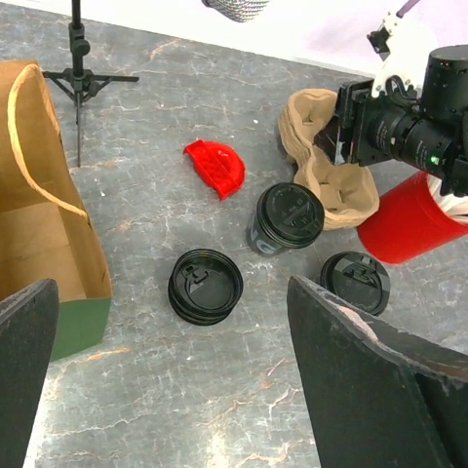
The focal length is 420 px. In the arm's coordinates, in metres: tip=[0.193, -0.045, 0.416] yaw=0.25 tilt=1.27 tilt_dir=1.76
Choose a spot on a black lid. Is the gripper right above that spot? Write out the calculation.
Black lid: pixel (354, 278)
Where the gripper would land: (111, 372)
Gap right in the picture ~ 0.287 m
Gap up in the picture ~ 0.105 m
Picture right, in the arm's axes = (cos(yaw), sin(yaw)) = (cos(0.25), sin(0.25)) = (0.969, 0.247)
Picture up, in the arm's axes = (-sin(yaw), cos(yaw)) = (-0.247, 0.969)
Move = gap right * picture right + gap up * picture up = 0.287 * (0.969, 0.247) + 0.105 * (-0.247, 0.969) = (0.252, 0.173) m
New position = tip + move = (0.193, -0.045) + (0.252, 0.173) = (0.445, 0.128) m
Length of the move = sqrt(0.252**2 + 0.173**2) = 0.306 m
Lined up (within 0.02 m)? 0.306 >= 0.02, so no
